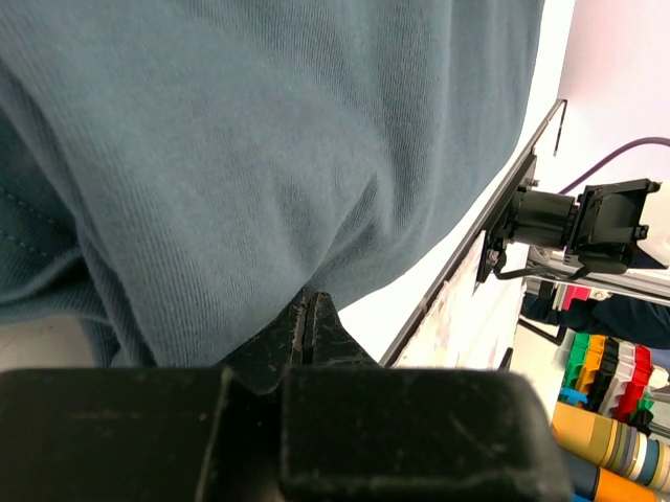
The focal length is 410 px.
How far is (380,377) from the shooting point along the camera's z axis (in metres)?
0.03

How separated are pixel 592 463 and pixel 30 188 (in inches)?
109.37

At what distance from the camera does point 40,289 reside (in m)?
0.07

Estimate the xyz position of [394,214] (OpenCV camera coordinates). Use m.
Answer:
(0.024, -0.014, 0.147)

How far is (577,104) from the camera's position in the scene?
633 millimetres

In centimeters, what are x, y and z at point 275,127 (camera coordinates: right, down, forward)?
(-1.2, -3.0, 9.6)

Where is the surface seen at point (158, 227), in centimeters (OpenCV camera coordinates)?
(-3.0, -0.5, 7.4)

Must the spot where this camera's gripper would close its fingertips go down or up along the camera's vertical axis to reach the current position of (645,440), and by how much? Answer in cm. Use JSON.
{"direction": "down", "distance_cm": 96.7}

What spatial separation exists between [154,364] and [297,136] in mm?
62

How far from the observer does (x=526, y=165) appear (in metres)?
0.49

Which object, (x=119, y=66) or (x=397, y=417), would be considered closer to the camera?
(x=397, y=417)

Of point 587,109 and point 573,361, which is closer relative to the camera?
point 587,109

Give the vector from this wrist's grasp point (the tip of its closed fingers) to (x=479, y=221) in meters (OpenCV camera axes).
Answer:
(0.149, -0.049, 0.237)

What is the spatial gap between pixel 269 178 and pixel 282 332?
37 mm

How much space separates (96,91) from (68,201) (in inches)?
0.72

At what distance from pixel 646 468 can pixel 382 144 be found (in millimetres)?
2703

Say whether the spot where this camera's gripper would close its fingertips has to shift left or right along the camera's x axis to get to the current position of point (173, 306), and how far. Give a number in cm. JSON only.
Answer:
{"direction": "left", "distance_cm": 2.5}

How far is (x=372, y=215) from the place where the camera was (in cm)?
13.7

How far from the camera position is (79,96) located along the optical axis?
0.06 m

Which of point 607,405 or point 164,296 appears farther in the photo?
point 607,405

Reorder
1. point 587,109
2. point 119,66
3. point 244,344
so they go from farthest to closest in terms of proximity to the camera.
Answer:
1. point 587,109
2. point 244,344
3. point 119,66

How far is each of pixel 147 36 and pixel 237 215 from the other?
38 millimetres

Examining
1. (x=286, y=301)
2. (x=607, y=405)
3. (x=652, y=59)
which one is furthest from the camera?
(x=607, y=405)

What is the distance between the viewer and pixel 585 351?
2584 mm

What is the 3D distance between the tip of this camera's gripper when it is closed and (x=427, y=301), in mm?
181

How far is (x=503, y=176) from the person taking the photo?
415 millimetres

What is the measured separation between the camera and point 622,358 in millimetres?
2471
